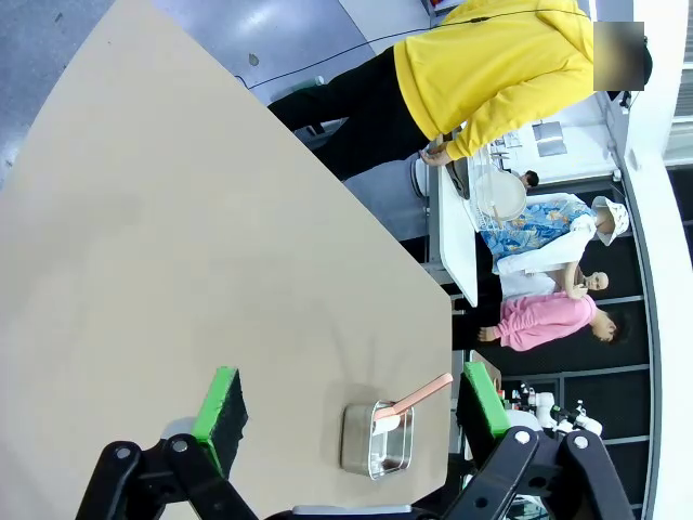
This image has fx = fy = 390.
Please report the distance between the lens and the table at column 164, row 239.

Approximately 34.2 cm.

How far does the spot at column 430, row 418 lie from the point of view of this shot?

Approximately 95.2 cm.

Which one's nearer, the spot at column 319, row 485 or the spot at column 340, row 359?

The spot at column 319, row 485.

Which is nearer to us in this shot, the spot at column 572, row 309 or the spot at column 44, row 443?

The spot at column 44, row 443.

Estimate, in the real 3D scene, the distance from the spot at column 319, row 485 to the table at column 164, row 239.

Approximately 39.8 cm.

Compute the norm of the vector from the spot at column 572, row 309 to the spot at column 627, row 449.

Approximately 323.3 cm.

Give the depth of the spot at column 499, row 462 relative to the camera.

Approximately 8.3 cm.

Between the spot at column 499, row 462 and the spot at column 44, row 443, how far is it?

Approximately 30.3 cm.

